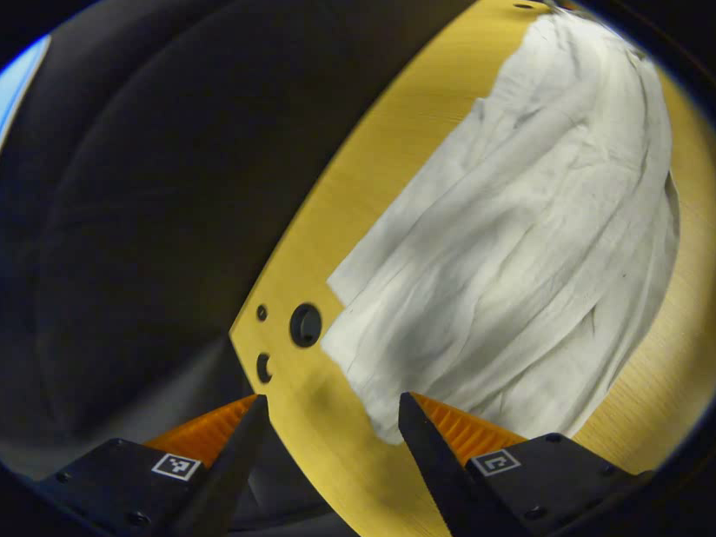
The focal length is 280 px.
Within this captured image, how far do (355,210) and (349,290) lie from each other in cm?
9.0

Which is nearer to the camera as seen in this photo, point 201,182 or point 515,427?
point 515,427

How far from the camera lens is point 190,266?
0.791 feet

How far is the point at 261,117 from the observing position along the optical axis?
200mm

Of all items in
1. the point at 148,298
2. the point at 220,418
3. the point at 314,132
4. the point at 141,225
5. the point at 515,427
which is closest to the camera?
the point at 220,418

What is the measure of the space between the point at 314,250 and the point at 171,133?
0.629ft

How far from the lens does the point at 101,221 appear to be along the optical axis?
0.140m

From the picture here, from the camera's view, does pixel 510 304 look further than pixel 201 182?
No

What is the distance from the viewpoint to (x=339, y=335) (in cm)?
23.2

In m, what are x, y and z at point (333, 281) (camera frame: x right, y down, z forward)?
(-0.023, 0.014, 0.260)

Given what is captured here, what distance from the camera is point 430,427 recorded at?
0.103 metres

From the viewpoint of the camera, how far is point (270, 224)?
0.298 meters

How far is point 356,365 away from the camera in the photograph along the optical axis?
0.214 metres

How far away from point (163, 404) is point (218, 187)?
34.6 centimetres

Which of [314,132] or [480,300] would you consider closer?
[480,300]

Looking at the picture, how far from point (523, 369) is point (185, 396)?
0.416 m

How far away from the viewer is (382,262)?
0.746 feet

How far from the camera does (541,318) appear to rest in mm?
140

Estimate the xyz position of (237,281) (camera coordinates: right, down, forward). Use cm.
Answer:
(-14.3, 1.7, 30.9)

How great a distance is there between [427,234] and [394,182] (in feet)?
0.244

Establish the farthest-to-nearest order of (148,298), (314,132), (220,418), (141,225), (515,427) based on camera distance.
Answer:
(314,132)
(148,298)
(141,225)
(515,427)
(220,418)

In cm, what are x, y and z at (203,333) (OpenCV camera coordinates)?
(-19.8, 9.5, 31.0)

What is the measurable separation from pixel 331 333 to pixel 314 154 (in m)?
0.212
